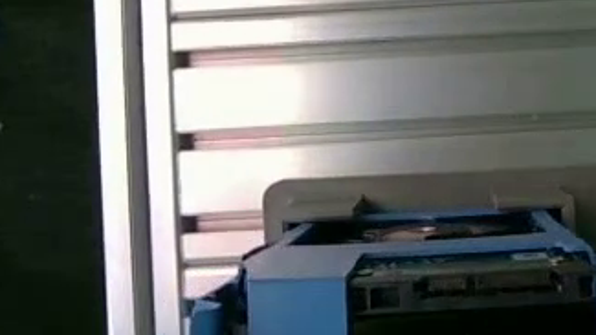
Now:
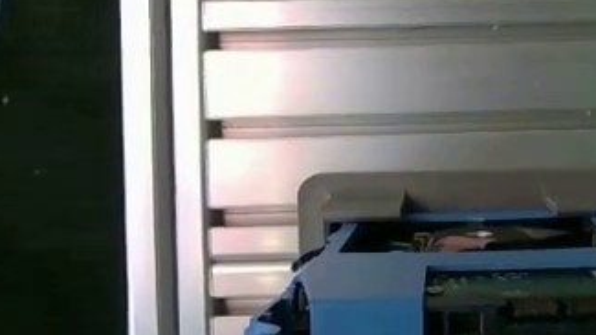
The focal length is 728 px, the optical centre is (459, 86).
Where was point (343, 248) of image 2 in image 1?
[293, 242]
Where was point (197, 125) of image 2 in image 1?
[168, 138]
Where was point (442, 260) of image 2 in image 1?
[379, 249]
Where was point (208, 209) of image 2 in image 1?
[180, 217]
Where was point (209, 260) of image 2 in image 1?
[182, 264]
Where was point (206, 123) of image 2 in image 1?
[177, 136]
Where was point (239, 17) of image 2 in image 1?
[206, 37]
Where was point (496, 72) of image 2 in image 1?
[445, 81]
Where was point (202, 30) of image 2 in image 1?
[172, 50]
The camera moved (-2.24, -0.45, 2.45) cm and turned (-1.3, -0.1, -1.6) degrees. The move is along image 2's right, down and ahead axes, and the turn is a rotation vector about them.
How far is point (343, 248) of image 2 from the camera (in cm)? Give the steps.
Same point in image 1: (293, 242)
Lens distortion: small
Without the rotation = (293, 242) rotated by (1.3, 0.1, 1.6) degrees = (291, 220)
Disparity in x = 291 - 343 = -52 px
Pixels from centre = 291 - 459 = -168 px
Depth = (focal length * move right - pixels from centre * move ahead) / disparity = (728 * (-2.24) - (-168) * 2.45) / (-52) = (-1630.72 - (-411.6)) / (-52) = -1219.12 / (-52) = 23.4 cm
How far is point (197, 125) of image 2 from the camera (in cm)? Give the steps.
Same point in image 1: (168, 138)
Lens distortion: small
Without the rotation = (168, 138) rotated by (1.3, 0.1, 1.6) degrees = (169, 113)
Disparity in x = 169 - 197 = -28 px
Pixels from centre = 169 - 459 = -290 px
Depth = (focal length * move right - pixels from centre * move ahead) / disparity = (728 * (-2.24) - (-290) * 2.45) / (-28) = (-1630.72 - (-710.5)) / (-28) = -920.22 / (-28) = 32.9 cm
